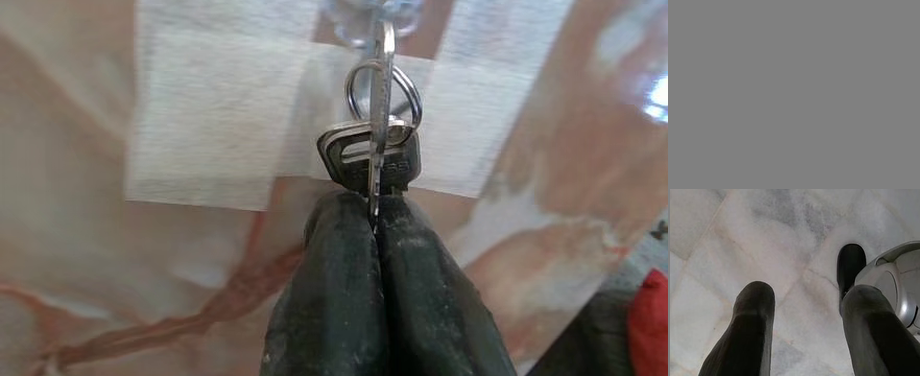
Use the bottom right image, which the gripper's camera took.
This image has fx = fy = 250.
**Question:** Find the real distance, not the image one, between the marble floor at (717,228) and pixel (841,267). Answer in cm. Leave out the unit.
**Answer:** 33

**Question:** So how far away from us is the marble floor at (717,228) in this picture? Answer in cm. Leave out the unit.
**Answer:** 63

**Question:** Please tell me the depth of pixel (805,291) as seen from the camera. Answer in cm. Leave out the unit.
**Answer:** 64

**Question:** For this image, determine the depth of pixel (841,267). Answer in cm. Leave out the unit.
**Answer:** 60

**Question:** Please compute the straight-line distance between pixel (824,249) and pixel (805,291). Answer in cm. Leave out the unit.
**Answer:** 12

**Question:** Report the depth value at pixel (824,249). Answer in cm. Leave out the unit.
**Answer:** 62

